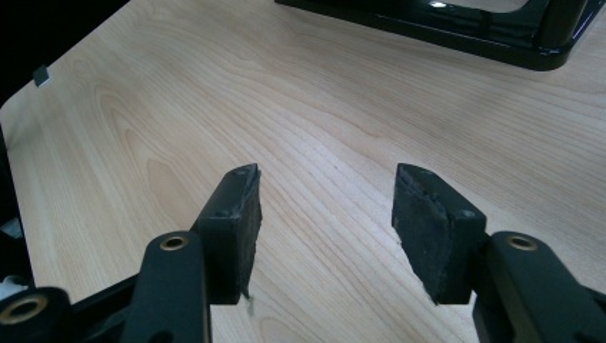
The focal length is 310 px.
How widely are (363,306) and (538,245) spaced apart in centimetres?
11.0

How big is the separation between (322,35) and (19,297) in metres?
0.274

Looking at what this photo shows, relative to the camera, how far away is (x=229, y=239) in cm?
7.0

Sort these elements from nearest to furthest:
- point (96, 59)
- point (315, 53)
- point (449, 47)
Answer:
point (449, 47) < point (315, 53) < point (96, 59)

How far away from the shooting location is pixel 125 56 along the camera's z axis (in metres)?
0.383

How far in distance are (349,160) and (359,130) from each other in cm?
2.4

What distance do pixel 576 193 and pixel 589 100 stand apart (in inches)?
2.35

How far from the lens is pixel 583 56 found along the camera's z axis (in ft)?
0.613

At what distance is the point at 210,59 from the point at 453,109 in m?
0.237

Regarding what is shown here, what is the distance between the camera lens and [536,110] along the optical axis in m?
0.180

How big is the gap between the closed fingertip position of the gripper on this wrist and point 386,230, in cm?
7.8

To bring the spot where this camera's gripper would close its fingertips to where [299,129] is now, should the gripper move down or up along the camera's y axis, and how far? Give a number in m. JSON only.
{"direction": "up", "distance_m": 0.038}

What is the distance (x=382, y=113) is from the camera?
21.4 cm

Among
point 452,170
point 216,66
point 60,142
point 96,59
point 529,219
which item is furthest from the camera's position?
point 96,59

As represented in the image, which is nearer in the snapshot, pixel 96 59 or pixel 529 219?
pixel 529 219

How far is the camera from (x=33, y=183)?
31.4 centimetres

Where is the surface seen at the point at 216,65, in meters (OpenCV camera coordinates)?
(-0.085, -0.105, 0.308)

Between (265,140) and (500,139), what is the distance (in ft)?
0.509

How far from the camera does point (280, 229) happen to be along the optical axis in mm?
197

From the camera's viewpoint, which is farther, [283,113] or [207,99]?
[207,99]

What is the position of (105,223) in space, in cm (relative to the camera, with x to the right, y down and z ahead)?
(-16.1, 4.3, 25.1)

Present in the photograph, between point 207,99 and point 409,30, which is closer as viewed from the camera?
point 409,30

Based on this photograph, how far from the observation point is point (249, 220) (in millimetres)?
83

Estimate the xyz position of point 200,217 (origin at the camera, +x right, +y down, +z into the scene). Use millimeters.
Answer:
(-23, 11, 70)

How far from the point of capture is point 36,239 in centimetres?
27.0

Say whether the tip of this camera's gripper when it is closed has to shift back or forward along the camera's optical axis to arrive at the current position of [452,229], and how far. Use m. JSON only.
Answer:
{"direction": "back", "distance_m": 0.042}

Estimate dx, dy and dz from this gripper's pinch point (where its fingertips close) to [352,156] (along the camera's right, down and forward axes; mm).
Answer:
(24, -16, 93)
